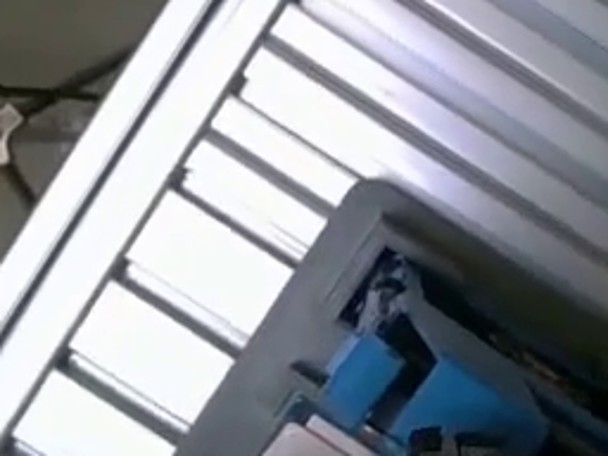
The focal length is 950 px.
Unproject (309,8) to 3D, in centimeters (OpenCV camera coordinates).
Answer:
(0.3, -8.0, 33.9)

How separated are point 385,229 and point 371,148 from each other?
0.098 feet

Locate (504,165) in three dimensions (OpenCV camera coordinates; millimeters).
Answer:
(73, -23, 336)

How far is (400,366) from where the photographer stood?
19.4cm

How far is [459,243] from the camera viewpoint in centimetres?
33.7

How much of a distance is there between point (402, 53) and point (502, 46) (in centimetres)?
3.6

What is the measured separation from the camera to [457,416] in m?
0.187

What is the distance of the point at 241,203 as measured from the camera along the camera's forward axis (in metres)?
0.345

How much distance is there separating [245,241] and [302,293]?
0.029 m

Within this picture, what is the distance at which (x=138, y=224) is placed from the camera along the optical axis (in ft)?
1.144

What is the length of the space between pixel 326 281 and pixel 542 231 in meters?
0.080

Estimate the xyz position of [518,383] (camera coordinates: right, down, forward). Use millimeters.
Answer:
(46, 33, 200)

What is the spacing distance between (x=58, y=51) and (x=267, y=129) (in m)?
0.873

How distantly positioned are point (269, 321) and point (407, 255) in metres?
0.054

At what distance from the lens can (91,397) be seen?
353 mm

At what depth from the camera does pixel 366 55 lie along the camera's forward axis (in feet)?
1.110

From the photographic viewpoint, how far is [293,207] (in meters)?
0.343

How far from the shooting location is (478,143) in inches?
13.23
